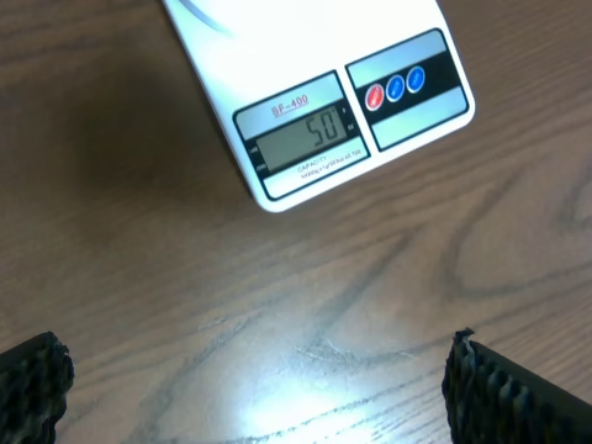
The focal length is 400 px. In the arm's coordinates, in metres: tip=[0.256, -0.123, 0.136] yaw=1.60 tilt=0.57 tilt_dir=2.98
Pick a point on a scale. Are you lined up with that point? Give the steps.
Scale: pixel (333, 75)
Going straight down, the gripper lands at: (230, 303)
Gap right in the image: about 0.057 m
Gap up in the image: about 0.132 m
Image right, in the arm's axes = (cos(yaw), sin(yaw)) = (cos(1.60), sin(1.60)) = (-0.029, 1.000)
Image up, in the arm's axes = (-sin(yaw), cos(yaw)) = (-1.000, -0.029)
Move = gap right * image right + gap up * image up = 0.057 * (-0.029, 1.000) + 0.132 * (-1.000, -0.029) = (-0.134, 0.053) m
Goal = tip + move = (0.256, -0.123) + (-0.134, 0.053) = (0.122, -0.070) m
Length of the move = sqrt((-0.134)^2 + 0.053^2) = 0.144 m
Lined up (within 0.02 m)? 0.144 >= 0.02, so no
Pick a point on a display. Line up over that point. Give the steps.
Display: pixel (313, 133)
Going straight down, the gripper lands at: (230, 303)
Gap right in the image: about 0.046 m
Gap up in the image: about 0.099 m
Image right, in the arm's axes = (cos(yaw), sin(yaw)) = (cos(1.60), sin(1.60)) = (-0.029, 1.000)
Image up, in the arm's axes = (-sin(yaw), cos(yaw)) = (-1.000, -0.029)
Move = gap right * image right + gap up * image up = 0.046 * (-0.029, 1.000) + 0.099 * (-1.000, -0.029) = (-0.100, 0.043) m
Goal = tip + move = (0.256, -0.123) + (-0.100, 0.043) = (0.156, -0.080) m
Length of the move = sqrt((-0.100)^2 + 0.043^2) = 0.109 m
Already lined up (within 0.02 m)? 0.109 >= 0.02, so no
